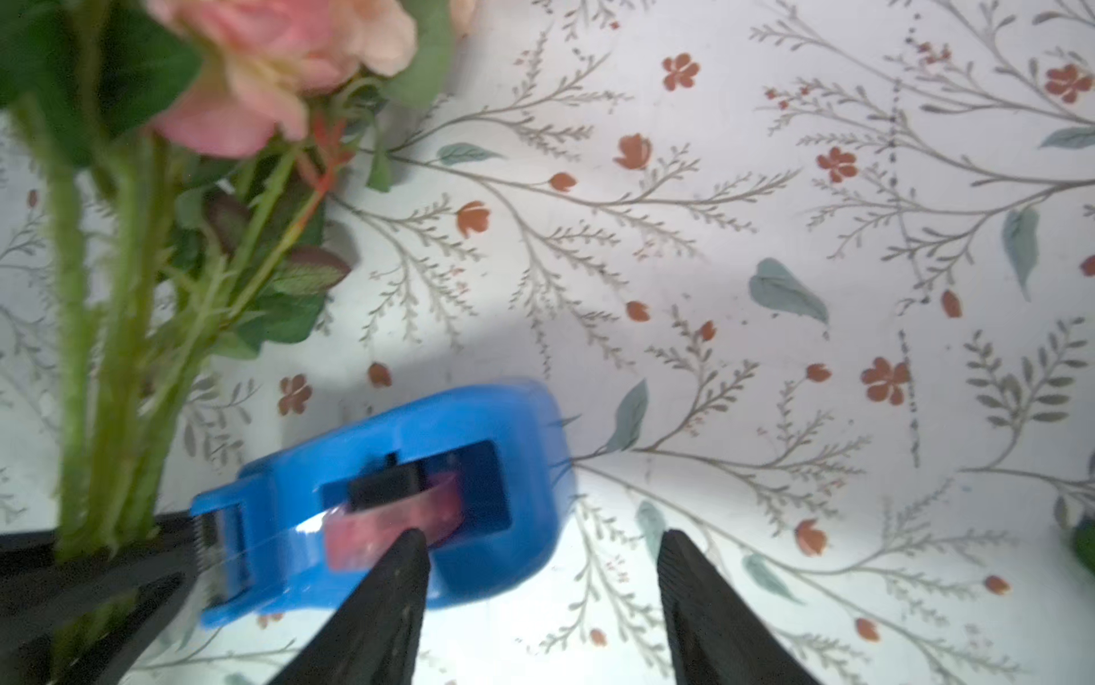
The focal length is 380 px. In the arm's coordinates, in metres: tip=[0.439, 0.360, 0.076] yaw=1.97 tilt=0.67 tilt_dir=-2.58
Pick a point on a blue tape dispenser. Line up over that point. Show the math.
Blue tape dispenser: pixel (446, 450)
Where the gripper would land: (548, 546)
Offset right in the image ≈ -0.027 m
Offset up in the image ≈ 0.022 m
Image right, in the arm's axes = (cos(yaw), sin(yaw)) = (cos(1.97), sin(1.97)) = (-0.389, 0.921)
Image up, in the arm's axes = (-sin(yaw), cos(yaw)) = (-0.921, -0.389)
Move = offset right × image right + offset up × image up = -0.027 × (-0.389, 0.921) + 0.022 × (-0.921, -0.389) = (-0.010, -0.033) m
New position = tip + move = (0.439, 0.360) + (-0.010, -0.033) = (0.429, 0.327) m
Distance to move = √((-0.010)² + (-0.033)²) = 0.034 m
Already lined up (within 0.02 m)? 0.034 ≥ 0.02, so no
